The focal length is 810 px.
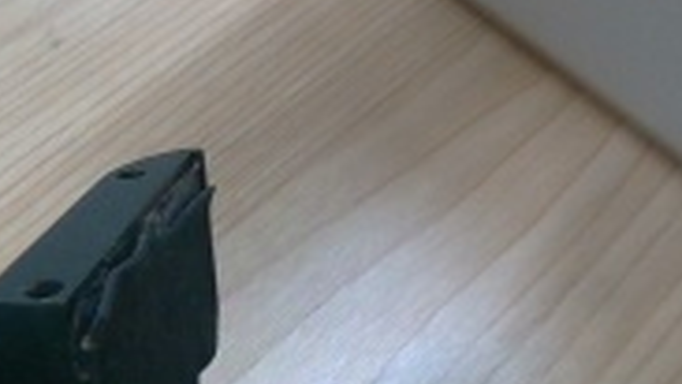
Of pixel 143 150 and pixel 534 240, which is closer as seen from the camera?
pixel 534 240

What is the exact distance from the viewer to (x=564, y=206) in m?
0.153

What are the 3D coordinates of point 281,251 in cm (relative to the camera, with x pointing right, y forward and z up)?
(-1.1, 15.7, -1.2)

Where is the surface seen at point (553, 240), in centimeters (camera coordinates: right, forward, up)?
(4.1, 15.0, -0.9)

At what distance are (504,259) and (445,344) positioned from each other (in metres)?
0.020

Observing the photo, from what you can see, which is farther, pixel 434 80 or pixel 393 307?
pixel 434 80

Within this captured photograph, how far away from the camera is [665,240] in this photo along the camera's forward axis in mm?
146

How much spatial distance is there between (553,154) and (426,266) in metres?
0.035

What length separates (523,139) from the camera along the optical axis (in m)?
0.162

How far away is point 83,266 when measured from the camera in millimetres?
78

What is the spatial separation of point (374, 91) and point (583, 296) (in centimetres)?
6.2

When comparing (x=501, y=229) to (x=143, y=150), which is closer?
(x=501, y=229)

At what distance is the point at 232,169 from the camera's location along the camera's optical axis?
16.8 centimetres

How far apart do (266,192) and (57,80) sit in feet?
0.188

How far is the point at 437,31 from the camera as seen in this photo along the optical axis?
17.8 centimetres

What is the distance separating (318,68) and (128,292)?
10.5 centimetres

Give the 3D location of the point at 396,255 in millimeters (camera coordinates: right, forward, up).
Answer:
(11, 153, -12)

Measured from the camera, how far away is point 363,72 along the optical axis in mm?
175

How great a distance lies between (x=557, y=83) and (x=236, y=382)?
0.088 metres

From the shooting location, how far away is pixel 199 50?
0.605ft

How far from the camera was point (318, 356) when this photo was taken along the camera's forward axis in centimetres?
14.6
